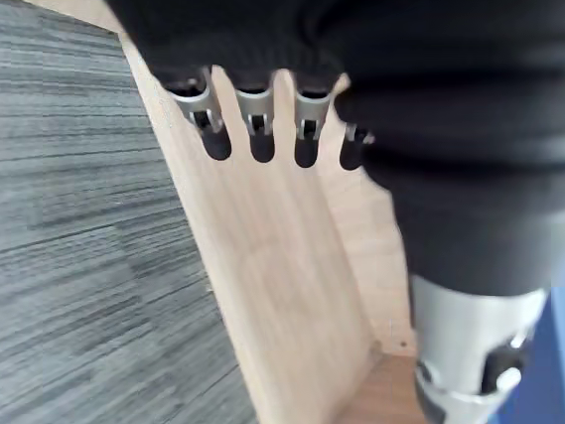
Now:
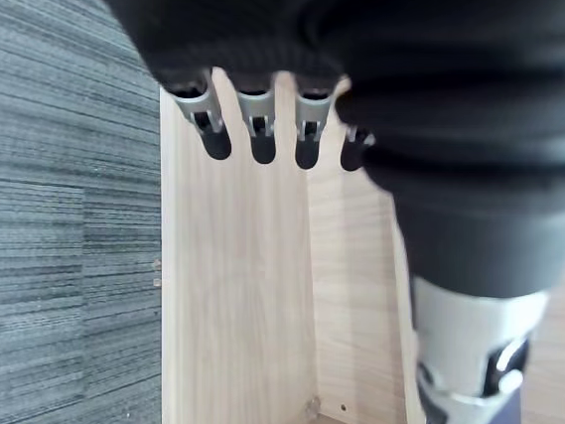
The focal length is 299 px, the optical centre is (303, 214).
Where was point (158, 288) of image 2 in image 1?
[211, 292]
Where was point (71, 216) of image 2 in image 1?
[114, 254]
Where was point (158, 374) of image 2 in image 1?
[237, 365]
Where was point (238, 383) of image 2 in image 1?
[308, 352]
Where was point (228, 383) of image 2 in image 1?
[300, 355]
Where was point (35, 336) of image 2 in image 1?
[125, 368]
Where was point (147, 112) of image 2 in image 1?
[141, 131]
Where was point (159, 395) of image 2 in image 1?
[244, 382]
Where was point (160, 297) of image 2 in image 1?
[216, 299]
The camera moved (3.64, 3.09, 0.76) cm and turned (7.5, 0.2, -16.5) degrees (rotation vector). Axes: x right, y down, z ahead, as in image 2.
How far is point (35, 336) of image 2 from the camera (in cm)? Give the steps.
Same point in image 1: (125, 368)
Lens distortion: small
Without the rotation = (125, 368) rotated by (-7.5, -0.2, 16.5) degrees = (67, 358)
Shift in x = 67 - 35 = 32 px
Pixels from centre = 67 - 303 = -236 px
Depth = (focal length * move right - pixels from centre * move ahead) / shift = (299 * 3.64 - (-236) * 0.76) / 32 = (1088.36 - (-179.36)) / 32 = 1267.72 / 32 = 39.6 cm
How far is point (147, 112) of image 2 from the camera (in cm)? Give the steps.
Same point in image 1: (141, 131)
Lens distortion: small
Without the rotation = (141, 131) rotated by (-7.5, -0.2, 16.5) degrees = (169, 131)
Shift in x = 169 - 147 = 22 px
Pixels from centre = 169 - 303 = -134 px
Depth = (focal length * move right - pixels from centre * move ahead) / shift = (299 * 3.64 - (-134) * 0.76) / 22 = (1088.36 - (-101.84)) / 22 = 1190.2 / 22 = 54.1 cm
